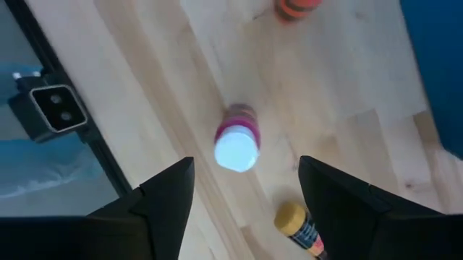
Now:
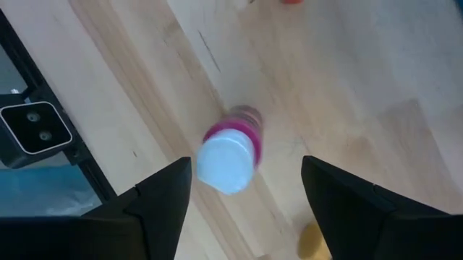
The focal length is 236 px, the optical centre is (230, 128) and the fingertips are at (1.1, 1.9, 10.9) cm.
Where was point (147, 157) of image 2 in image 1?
[154, 142]
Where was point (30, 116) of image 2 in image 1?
[53, 98]
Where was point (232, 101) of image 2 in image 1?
[232, 99]
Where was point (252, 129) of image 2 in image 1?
[254, 125]
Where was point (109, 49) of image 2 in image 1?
[127, 45]
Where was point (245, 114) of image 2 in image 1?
[243, 112]
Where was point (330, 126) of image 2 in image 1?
[308, 125]
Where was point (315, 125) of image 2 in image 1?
[297, 123]
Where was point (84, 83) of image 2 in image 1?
[100, 72]
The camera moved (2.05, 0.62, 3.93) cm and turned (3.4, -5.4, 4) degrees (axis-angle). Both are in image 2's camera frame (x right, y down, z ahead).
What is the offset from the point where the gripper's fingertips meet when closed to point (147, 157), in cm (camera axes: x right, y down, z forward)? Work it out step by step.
Same point in image 1: (154, 142)
Lens distortion: small
With the camera's turn undone = (154, 142) rotated by (-3.4, 5.4, -4) degrees = (179, 160)
Shift in x = 179 - 147 = 32 px
Pixels from centre = 179 - 230 = -51 px
Depth = (focal length × move right - pixels from centre × move ahead) / shift = (236 × 2.05 - (-51) × 3.93) / 32 = (483.8 - (-200.43)) / 32 = 684.23 / 32 = 21.4 cm
Right of the camera = (x - centre x) × depth / focal length = (147 - 230) × 21.4 / 236 = -7.5 cm
Down from the camera = (y - centre y) × depth / focal length = (157 - 128) × 21.4 / 236 = 2.6 cm
From the fingertips = (right, down, depth) - fingertips = (-7.5, 2.6, 21.4) - (1.1, 1.9, 10.9) = (-8.6, 0.7, 10.5) cm
Would the fingertips close on that exact spot? no
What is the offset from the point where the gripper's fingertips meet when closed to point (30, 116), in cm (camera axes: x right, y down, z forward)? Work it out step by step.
Same point in image 1: (53, 98)
Lens distortion: small
With the camera's turn undone = (53, 98) rotated by (-3.4, 5.4, -4) degrees = (85, 124)
Shift in x = 85 - 30 = 55 px
Pixels from centre = 85 - 230 = -145 px
Depth = (focal length × move right - pixels from centre × move ahead) / shift = (236 × 2.05 - (-145) × 3.93) / 55 = (483.8 - (-569.85)) / 55 = 1053.65 / 55 = 19.2 cm
Right of the camera ≈ -16.5 cm
Down from the camera ≈ -1.0 cm
From the fingertips = (right, down, depth) - fingertips = (-16.5, -1.0, 19.2) - (1.1, 1.9, 10.9) = (-17.6, -2.9, 8.3) cm
Would the fingertips close on that exact spot? no
